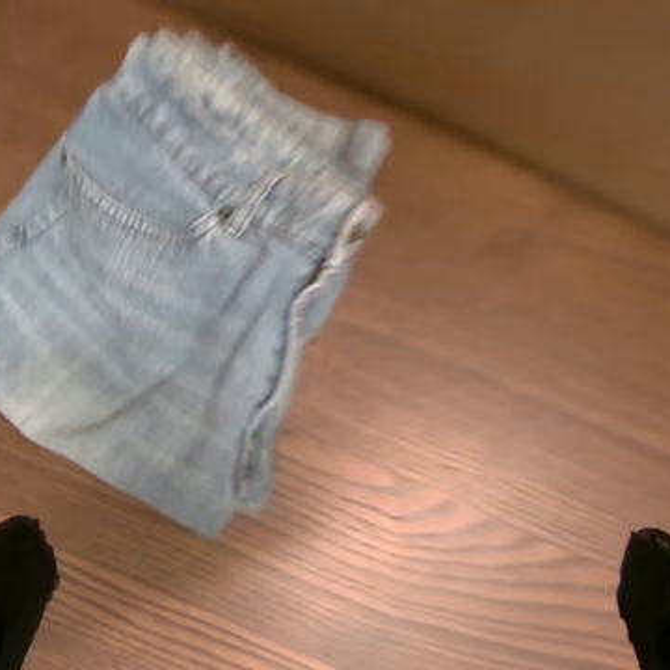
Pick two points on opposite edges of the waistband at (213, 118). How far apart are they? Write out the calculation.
Real size ≈ 15.8 cm
Edges: (119, 71), (365, 196)
Size in pixels = √((365 − 119)² + (196 − 71)²) = 276 px
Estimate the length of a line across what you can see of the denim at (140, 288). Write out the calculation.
Real size ≈ 26.6 cm
Edges: (59, 452), (251, 67)
Size in pixels = √((251 − 59)² + (452 − 67)²) = 430 px
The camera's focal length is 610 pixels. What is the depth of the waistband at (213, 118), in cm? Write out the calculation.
Distance from the camera = focal length × real size / size in pixels = 610 × 15.8 / 276 = 34.9 cm
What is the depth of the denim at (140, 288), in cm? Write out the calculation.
Distance from the camera = focal length × real size / size in pixels = 610 × 26.6 / 430 = 37.7 cm
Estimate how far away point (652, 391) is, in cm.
43.5
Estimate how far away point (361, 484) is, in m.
0.40
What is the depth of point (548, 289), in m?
0.45
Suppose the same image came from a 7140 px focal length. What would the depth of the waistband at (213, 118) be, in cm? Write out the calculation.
Distance from the camera = focal length × real size / size in pixels = 7140 × 15.8 / 276 = 408.7 cm
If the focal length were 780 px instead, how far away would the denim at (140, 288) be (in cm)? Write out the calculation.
Distance from the camera = focal length × real size / size in pixels = 780 × 26.6 / 430 = 48.3 cm
